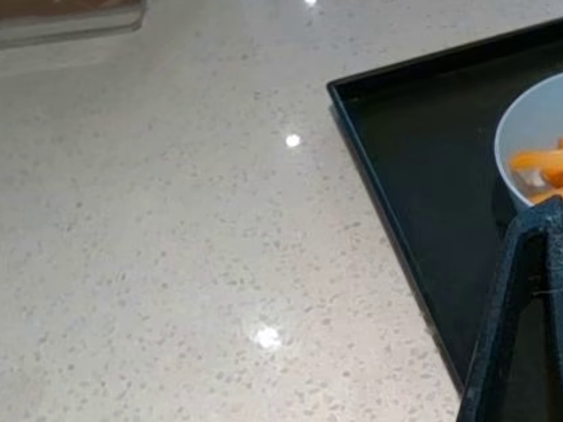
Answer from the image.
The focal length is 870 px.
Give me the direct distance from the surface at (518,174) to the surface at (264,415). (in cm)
Roughly 17.1 cm.

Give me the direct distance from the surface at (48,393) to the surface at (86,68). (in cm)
Roughly 25.0 cm.

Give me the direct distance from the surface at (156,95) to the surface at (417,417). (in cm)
Roughly 28.9 cm.

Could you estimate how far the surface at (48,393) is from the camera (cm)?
Close to 42.8 cm.

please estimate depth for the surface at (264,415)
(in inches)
Somewhere near 15.4 in.

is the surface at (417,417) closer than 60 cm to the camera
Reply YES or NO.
YES

